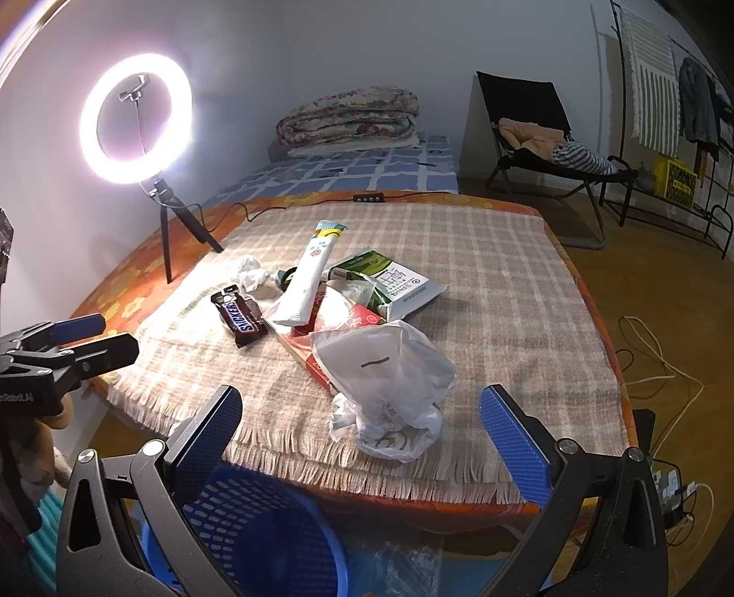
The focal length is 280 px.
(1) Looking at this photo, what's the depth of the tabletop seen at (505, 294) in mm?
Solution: 335 mm
